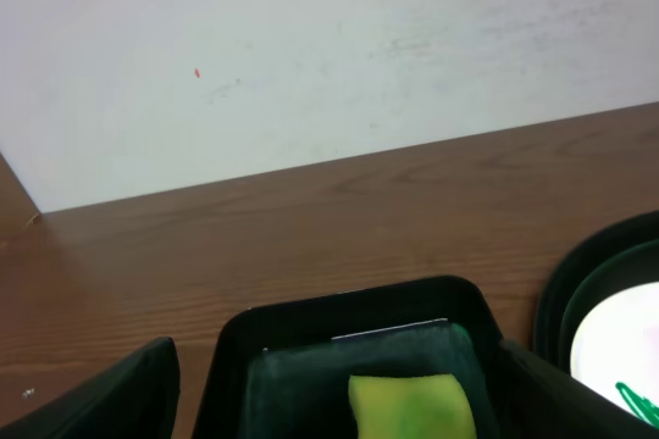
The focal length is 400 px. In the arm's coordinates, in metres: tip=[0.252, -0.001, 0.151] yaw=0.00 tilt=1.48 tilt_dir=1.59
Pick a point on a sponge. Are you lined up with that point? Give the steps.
Sponge: pixel (410, 409)
Going straight down, the gripper lands: below the image
Error right in the image: about 0.020 m
Error up in the image: about 0.073 m
Image right, in the arm's axes = (cos(yaw), sin(yaw)) = (cos(0.00), sin(0.00)) = (1.000, 0.000)
Image up, in the arm's axes = (-sin(yaw), cos(yaw)) = (0.000, 1.000)
Move = error right * image right + error up * image up = 0.020 * (1.000, 0.000) + 0.073 * (0.000, 1.000) = (0.020, 0.073) m
Goal = tip + move = (0.252, -0.001) + (0.020, 0.073) = (0.272, 0.072) m
Distance to move = sqrt(0.020^2 + 0.073^2) = 0.076 m
Lined up (within 0.02 m)? 0.076 >= 0.02, so no
